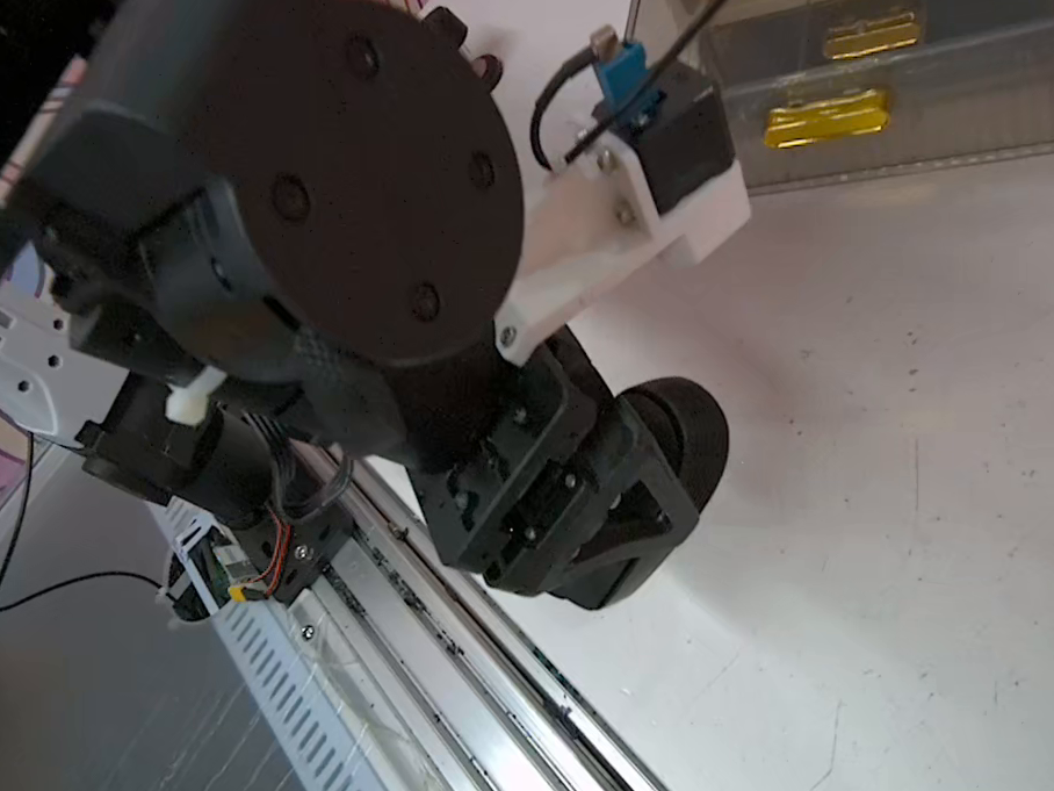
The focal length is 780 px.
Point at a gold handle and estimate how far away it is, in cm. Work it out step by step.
Position in the image: (856, 114)
Opposite edges: (765, 130), (889, 108)
Apparent size = sqrt((889 - 765)^2 + (130 - 108)^2) = 126 px
True size: about 4.9 cm
Depth = focal length * true size / apparent size = 780 * 4.9 / 126 = 30.3 cm
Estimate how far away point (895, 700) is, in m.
0.337
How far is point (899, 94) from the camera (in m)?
0.316
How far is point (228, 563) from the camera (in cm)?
54.1
